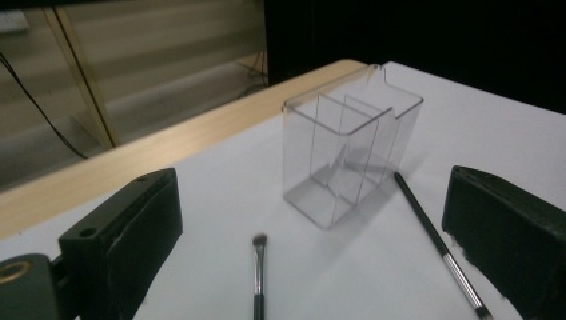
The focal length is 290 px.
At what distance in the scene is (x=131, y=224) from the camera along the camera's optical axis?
0.066m

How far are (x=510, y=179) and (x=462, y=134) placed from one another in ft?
0.282

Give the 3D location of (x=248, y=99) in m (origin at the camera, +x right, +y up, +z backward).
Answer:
(-0.056, 0.100, -0.475)

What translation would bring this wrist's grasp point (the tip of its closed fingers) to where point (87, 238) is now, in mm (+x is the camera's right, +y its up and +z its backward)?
(-47, -8, 58)

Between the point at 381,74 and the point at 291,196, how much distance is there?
147 millimetres

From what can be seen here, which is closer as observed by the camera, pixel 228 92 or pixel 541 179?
pixel 541 179

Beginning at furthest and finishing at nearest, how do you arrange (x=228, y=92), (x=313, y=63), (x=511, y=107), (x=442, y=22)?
1. (x=228, y=92)
2. (x=313, y=63)
3. (x=442, y=22)
4. (x=511, y=107)

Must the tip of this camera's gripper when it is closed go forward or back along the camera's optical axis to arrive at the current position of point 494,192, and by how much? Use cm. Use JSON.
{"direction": "back", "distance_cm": 3.9}

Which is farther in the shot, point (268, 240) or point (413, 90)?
point (413, 90)

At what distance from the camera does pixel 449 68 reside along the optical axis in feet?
2.551

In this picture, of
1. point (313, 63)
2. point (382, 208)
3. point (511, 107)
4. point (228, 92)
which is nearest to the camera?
point (382, 208)

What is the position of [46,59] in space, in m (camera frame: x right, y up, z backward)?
(-0.860, 0.367, -1.041)

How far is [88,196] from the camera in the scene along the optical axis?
11.76 inches

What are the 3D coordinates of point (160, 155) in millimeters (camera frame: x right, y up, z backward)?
(-150, 6, -354)

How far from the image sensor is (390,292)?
209 millimetres

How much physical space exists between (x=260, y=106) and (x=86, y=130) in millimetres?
1432

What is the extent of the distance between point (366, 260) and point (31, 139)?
5.992 ft

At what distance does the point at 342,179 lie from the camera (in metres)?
0.216

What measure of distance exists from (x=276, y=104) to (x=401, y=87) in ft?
0.678

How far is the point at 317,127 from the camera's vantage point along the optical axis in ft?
0.663

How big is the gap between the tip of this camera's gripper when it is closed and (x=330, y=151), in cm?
9.5

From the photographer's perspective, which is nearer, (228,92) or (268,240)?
(268,240)

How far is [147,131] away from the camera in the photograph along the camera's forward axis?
5.023 ft

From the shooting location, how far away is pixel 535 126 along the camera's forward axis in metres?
0.392

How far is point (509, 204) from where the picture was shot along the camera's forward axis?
70 mm

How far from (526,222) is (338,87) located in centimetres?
21.2

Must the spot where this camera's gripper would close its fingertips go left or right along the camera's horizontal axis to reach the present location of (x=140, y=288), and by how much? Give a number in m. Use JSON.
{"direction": "left", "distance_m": 0.044}
